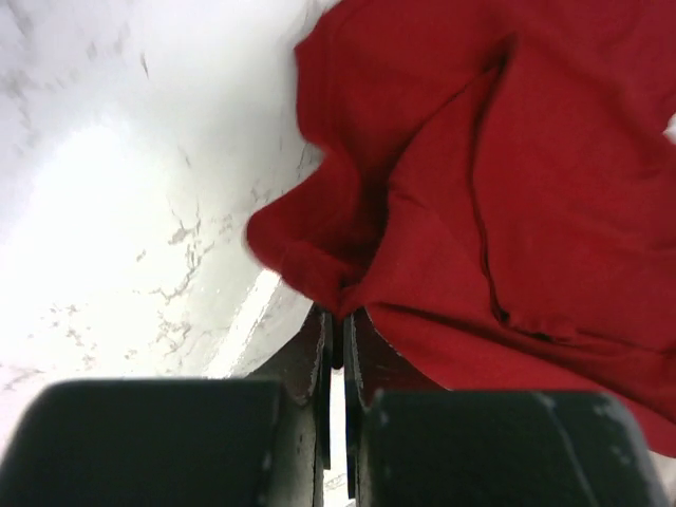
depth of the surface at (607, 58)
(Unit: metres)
0.287 meters

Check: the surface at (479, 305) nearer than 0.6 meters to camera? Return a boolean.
True

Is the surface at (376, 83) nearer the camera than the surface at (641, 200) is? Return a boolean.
True

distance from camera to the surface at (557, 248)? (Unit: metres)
0.302 meters

